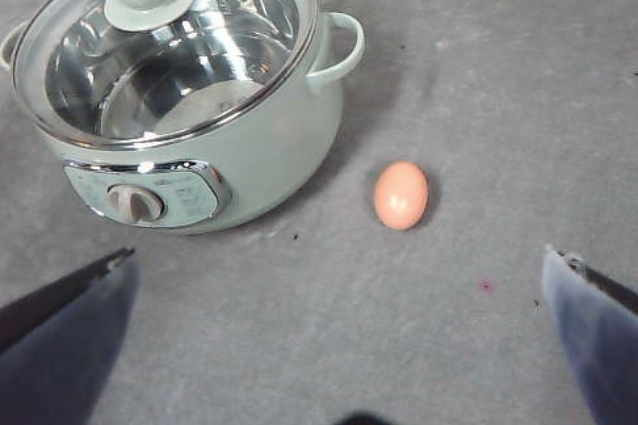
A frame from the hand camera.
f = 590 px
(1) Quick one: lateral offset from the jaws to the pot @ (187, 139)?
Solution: Left 11.2 centimetres
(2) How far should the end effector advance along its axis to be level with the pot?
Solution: Approx. 25.6 centimetres
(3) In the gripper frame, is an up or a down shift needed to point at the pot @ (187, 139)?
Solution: Down
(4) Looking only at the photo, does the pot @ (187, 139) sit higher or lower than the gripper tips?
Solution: Higher
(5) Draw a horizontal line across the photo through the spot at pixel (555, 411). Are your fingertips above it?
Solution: Yes
